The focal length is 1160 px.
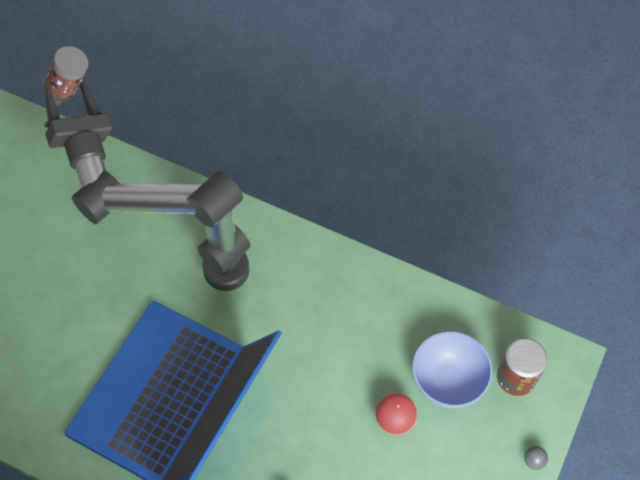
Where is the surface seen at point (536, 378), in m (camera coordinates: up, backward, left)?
(-0.246, -2.057, -0.385)

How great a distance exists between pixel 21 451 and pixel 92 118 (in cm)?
61.0

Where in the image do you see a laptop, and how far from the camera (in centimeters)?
[167,395], 210.1 centimeters

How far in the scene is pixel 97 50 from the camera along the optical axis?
3309mm

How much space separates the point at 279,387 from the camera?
2.126m

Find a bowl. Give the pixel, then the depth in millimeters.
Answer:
(452, 369), 2148 millimeters

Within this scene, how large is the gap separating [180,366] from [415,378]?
0.431 m

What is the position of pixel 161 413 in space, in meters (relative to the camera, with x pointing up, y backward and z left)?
(-0.312, -2.084, 0.285)

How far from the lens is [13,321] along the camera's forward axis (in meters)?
2.171

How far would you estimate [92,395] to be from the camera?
6.880 feet

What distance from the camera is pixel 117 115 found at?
3211 millimetres

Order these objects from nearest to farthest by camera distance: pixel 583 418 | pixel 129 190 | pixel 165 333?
pixel 129 190 < pixel 165 333 < pixel 583 418

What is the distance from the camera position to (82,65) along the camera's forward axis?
2.087m

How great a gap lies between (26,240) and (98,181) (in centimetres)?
28.7

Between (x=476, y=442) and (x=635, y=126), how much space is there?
4.819ft

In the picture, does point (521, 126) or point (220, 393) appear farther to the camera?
point (521, 126)

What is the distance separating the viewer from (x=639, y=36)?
3385mm

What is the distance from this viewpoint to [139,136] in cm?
318.2

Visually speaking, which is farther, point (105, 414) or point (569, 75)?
point (569, 75)
